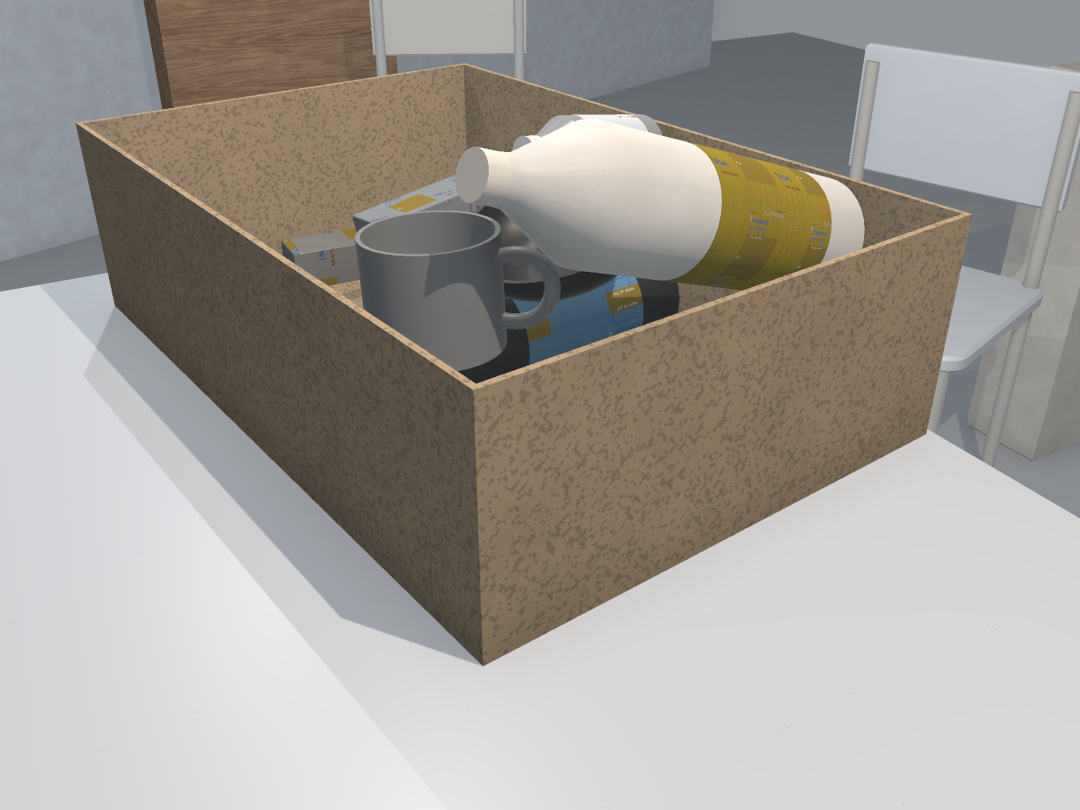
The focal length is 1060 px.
Query: I want to know how far the bottle at pixel <662, 206> is from the camera. (in m)
Result: 0.606
Query: Give me the depth of point <510, 368>. (in m)
Result: 0.786
Query: What's the range from the camera to point <149, 52>? (in m)
Result: 3.461
Query: At what distance from the camera does the mug at pixel <446, 284> appear? (in m)
Result: 0.618
Query: How much distance separates the camera from point <535, 470>? (in m)
Result: 0.535
Query: How much distance lies between the bottle at pixel <662, 206> and point <959, 725>, point to point? (in m)
Result: 0.319
